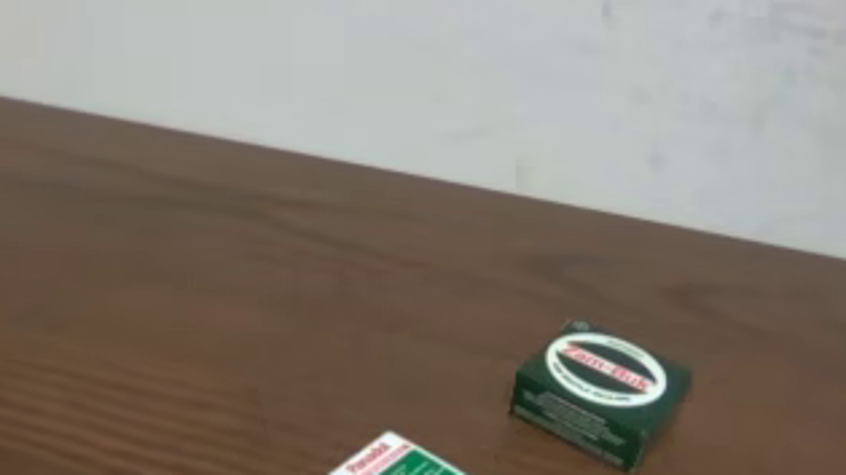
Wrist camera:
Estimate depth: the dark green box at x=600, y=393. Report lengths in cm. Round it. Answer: 38 cm.
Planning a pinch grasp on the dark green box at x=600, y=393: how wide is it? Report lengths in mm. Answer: 65 mm.
